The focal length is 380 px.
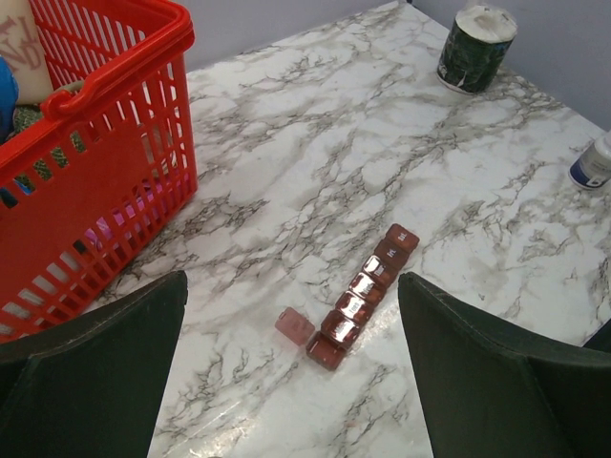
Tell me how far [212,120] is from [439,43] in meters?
0.490

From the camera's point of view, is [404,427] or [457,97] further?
[457,97]

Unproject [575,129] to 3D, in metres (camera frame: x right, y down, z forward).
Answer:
(0.452, -0.177, 0.626)

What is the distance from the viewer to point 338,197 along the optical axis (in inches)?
20.83

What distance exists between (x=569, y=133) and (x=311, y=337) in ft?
1.843

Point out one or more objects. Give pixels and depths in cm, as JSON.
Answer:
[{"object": "strip", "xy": [368, 284], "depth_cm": 43.2}, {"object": "small white-capped bottle", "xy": [594, 162], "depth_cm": 52.3}, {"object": "pink lid", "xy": [295, 325], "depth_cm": 40.0}, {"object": "red basket", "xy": [143, 162], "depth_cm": 37.9}, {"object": "dark bottle", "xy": [474, 48], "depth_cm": 59.7}]

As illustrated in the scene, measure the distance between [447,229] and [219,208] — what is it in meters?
0.312

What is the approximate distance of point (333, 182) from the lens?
544 mm

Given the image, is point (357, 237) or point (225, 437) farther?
point (357, 237)

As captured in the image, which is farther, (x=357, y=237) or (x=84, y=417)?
(x=357, y=237)

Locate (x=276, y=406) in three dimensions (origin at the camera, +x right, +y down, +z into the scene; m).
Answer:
(-0.033, 0.178, 0.382)

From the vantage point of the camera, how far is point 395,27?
77.8 centimetres

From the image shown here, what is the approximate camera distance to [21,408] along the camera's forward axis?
6.4cm

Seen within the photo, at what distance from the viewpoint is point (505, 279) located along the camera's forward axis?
47.0cm

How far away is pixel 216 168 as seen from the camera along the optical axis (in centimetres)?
55.0

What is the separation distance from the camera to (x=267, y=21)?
0.696 m

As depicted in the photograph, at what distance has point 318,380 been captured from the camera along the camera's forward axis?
15.65 inches

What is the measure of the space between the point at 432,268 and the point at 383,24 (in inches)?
22.60
